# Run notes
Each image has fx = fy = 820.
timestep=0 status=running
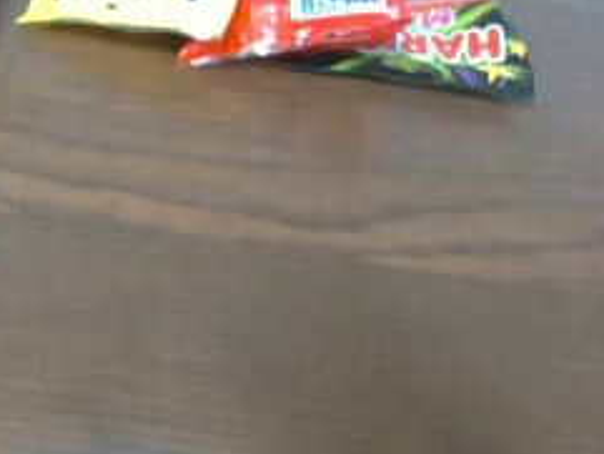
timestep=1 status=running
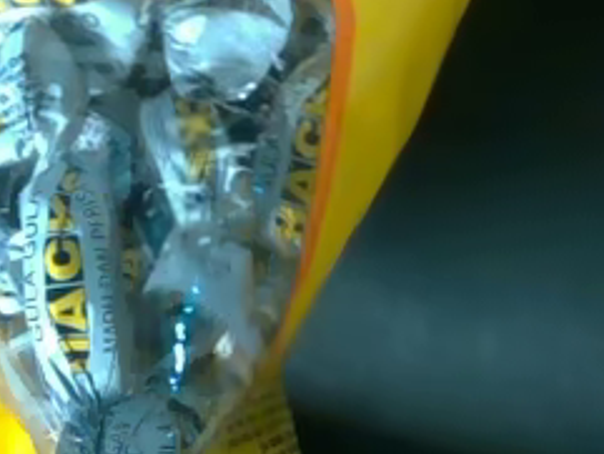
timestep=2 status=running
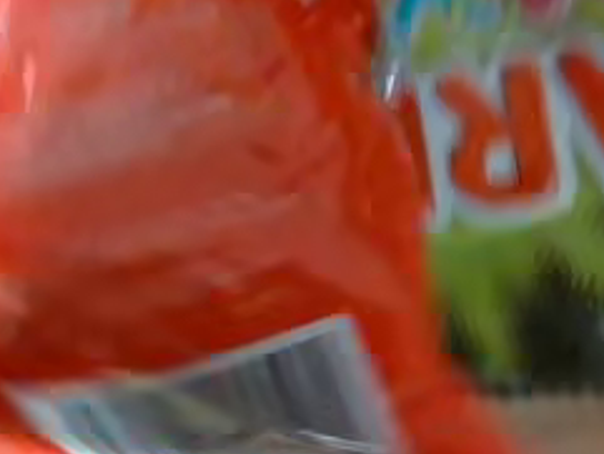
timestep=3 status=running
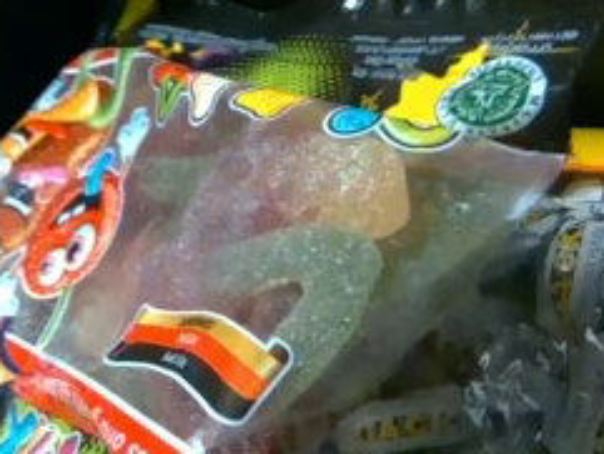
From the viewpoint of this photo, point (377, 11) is 16cm away.
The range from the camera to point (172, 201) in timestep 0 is 33cm.
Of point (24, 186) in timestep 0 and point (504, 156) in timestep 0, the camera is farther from point (504, 156) in timestep 0.
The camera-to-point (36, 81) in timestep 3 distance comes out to 19cm.
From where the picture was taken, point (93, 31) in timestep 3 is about 20cm away.
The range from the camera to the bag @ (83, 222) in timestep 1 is 8cm.
